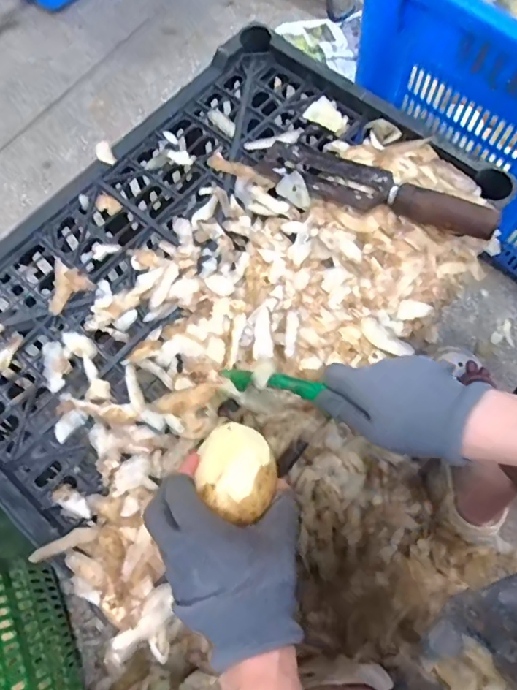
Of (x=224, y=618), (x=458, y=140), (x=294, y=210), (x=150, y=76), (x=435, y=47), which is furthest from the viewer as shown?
(x=150, y=76)

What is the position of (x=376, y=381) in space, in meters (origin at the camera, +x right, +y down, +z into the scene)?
(0.088, 0.027, 0.370)

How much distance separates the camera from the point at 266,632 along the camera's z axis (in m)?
0.290

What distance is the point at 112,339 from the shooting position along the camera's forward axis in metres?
0.474

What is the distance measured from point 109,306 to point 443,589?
1.745 feet

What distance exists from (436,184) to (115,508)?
44.3 cm

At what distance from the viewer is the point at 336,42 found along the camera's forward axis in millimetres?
941

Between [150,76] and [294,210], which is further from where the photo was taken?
[150,76]

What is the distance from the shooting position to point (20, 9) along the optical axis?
41.12 inches

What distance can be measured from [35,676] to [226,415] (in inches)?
13.00

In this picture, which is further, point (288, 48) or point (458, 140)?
point (458, 140)

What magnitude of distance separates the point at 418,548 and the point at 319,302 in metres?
0.351

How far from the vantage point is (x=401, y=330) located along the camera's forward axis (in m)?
0.460

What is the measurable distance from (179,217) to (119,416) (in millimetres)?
220

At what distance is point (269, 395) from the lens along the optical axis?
43.9 cm

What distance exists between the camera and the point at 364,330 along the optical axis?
1.487 feet

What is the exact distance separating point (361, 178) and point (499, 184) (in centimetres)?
13.8

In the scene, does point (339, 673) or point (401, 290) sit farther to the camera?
point (339, 673)

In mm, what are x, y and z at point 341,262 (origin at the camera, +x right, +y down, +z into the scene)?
(83, -83, 494)

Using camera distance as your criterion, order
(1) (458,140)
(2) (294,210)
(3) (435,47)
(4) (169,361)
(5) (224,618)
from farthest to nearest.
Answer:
1. (1) (458,140)
2. (3) (435,47)
3. (2) (294,210)
4. (4) (169,361)
5. (5) (224,618)

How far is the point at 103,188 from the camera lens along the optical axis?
0.536 metres

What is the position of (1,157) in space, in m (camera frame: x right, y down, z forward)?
(-0.467, -0.341, 0.904)

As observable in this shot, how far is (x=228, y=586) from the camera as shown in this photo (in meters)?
0.297
